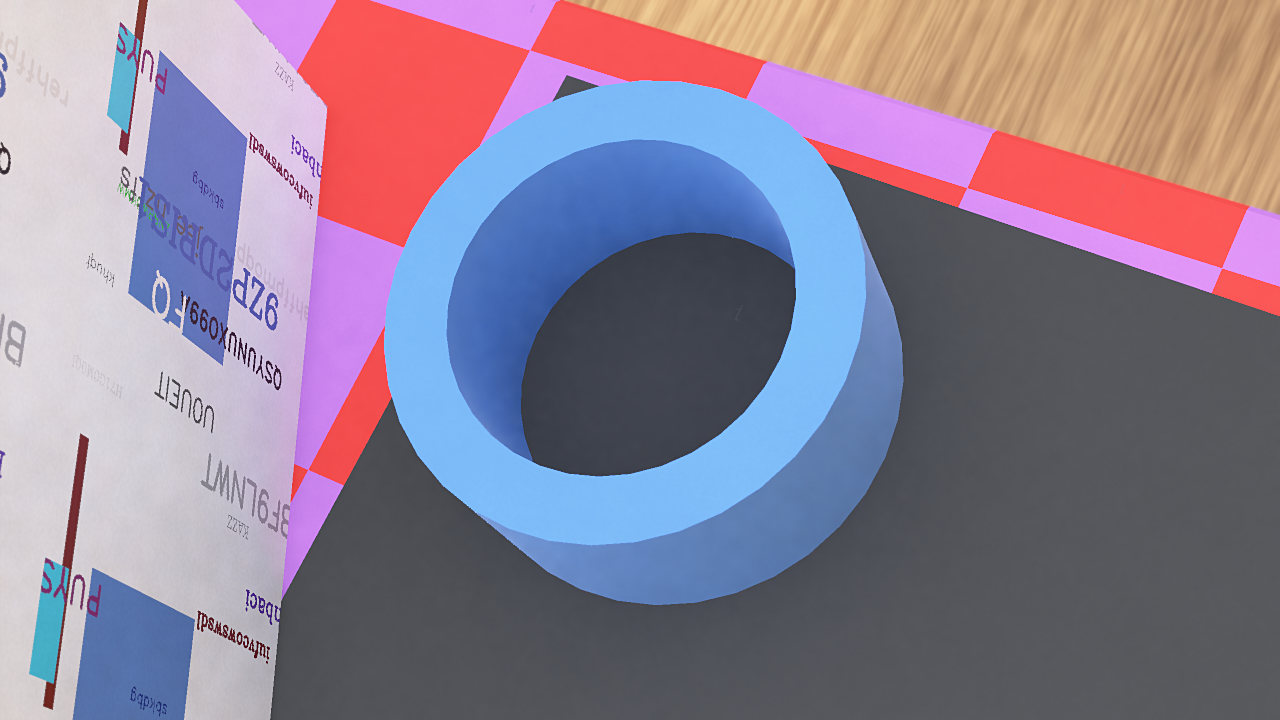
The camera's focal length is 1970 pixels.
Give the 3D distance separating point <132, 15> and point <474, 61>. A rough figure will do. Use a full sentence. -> The real-world distance between point <132, 15> and point <474, 61> is approximately 11 centimeters.
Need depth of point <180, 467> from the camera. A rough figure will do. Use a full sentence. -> The distance from the camera to point <180, 467> is 42 centimeters.
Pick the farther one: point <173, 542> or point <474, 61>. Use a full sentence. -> Between point <173, 542> and point <474, 61>, the one lying at greater depth is point <474, 61>.
